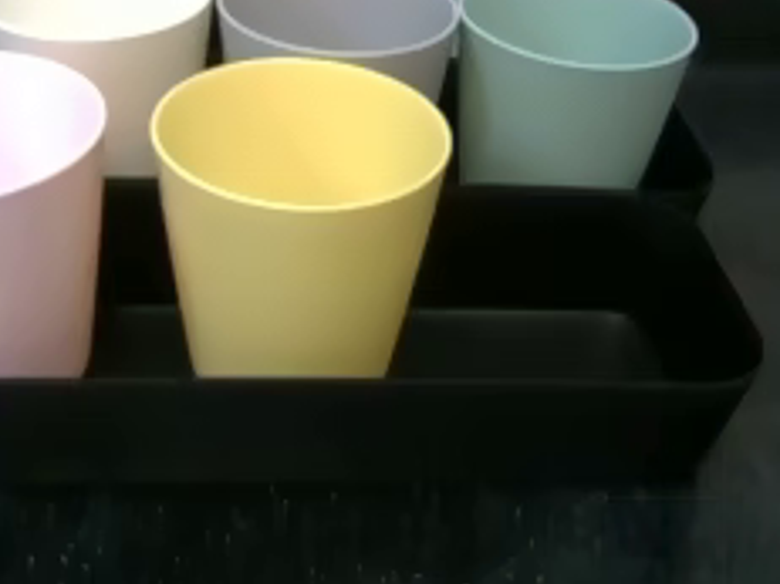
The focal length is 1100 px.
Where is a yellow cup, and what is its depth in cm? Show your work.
Position in the image: (305, 143)
Edges: (296, 371), (303, 58)
Size in pixels = sqrt((303 - 296)^2 + (371 - 58)^2) = 313 px
Real size: about 8.5 cm
Depth = focal length * real size / size in pixels = 1100 * 8.5 / 313 = 29.9 cm
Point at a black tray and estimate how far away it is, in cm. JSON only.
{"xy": [606, 400], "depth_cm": 27.2}
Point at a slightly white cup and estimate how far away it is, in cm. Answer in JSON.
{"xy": [89, 5], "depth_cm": 36.2}
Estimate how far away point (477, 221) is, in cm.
33.9
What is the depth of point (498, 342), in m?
0.346
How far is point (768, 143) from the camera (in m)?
0.464
